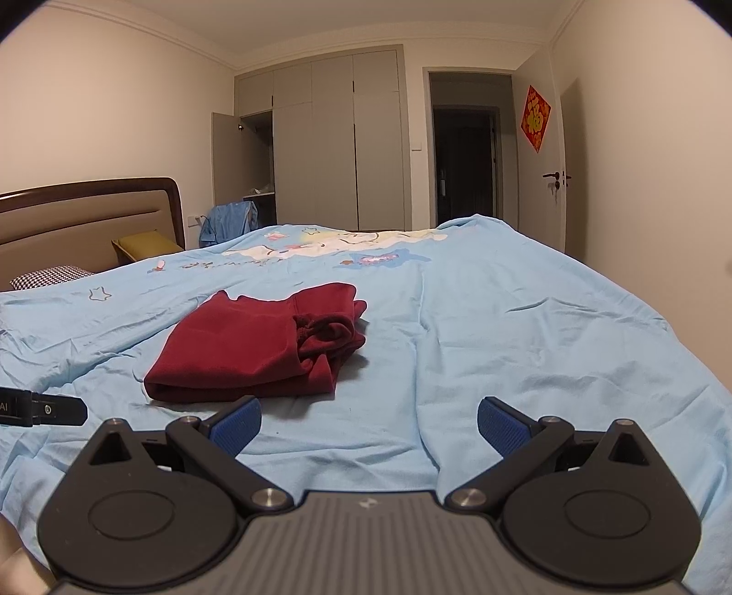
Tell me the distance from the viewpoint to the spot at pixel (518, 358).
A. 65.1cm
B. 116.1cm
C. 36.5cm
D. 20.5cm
C
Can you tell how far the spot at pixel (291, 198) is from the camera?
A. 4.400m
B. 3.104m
B
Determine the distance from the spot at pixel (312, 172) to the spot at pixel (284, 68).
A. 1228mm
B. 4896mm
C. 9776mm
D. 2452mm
A
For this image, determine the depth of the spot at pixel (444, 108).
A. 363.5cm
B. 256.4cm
A
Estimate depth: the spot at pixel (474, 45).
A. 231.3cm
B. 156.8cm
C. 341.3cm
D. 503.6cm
A
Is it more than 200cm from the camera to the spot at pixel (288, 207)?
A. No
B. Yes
B
